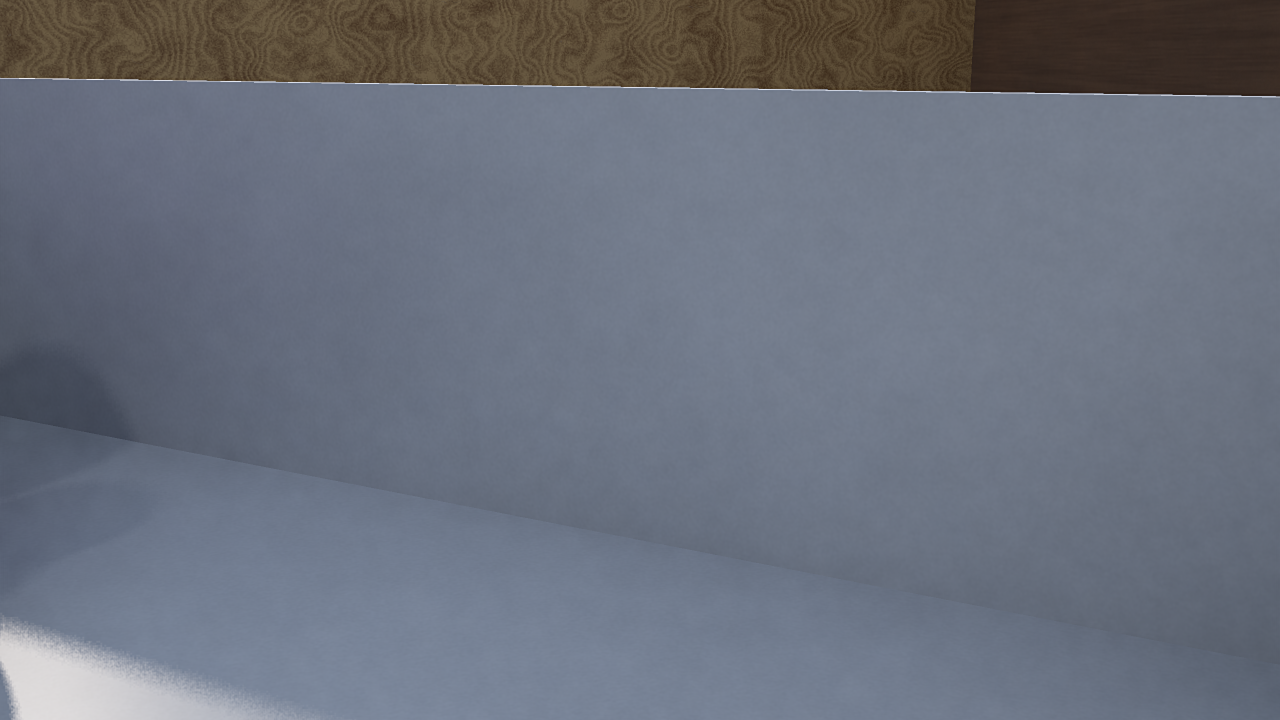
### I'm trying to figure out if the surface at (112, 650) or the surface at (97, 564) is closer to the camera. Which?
The surface at (112, 650) sits closer.

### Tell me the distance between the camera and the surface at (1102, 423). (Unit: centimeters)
Somewhere near 17.8 cm.

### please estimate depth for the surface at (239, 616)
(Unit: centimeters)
It's about 18.6 cm away.

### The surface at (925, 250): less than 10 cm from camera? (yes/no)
no

